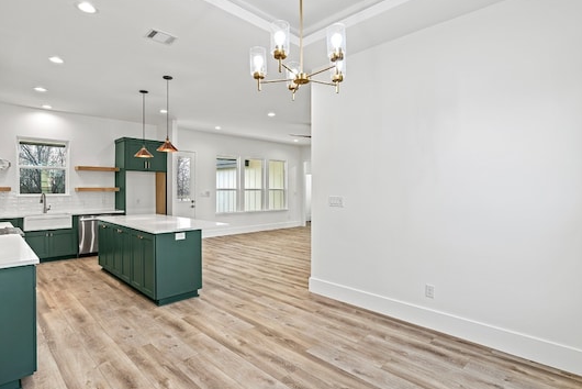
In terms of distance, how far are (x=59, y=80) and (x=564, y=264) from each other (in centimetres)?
602

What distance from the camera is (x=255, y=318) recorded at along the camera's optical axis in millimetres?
3343

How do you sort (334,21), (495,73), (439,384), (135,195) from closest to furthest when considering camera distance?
(439,384) → (495,73) → (334,21) → (135,195)

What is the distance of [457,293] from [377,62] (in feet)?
7.89

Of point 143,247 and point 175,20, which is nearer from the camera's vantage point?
point 175,20

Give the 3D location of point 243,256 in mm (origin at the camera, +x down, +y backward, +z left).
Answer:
(1187, -6307, 923)

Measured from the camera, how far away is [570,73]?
8.08 ft

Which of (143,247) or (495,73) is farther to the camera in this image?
(143,247)

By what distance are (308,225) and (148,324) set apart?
8.76 metres

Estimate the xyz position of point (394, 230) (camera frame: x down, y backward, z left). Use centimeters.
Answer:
(36, -341, -105)

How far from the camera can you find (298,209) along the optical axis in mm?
11339

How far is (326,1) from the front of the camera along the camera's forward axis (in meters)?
2.97

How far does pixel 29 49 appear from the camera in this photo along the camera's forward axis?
3.52m

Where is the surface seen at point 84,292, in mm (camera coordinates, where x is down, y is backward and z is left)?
(1226, -4024, 2586)

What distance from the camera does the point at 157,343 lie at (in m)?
2.77

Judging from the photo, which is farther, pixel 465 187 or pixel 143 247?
pixel 143 247

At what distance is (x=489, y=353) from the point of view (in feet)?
8.93

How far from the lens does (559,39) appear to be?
2.50m

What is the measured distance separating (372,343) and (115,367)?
203 cm

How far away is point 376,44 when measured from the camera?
3507 mm

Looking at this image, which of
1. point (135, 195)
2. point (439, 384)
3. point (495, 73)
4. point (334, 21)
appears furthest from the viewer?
point (135, 195)

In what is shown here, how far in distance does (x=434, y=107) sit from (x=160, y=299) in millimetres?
3448

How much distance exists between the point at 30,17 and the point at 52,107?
367 centimetres
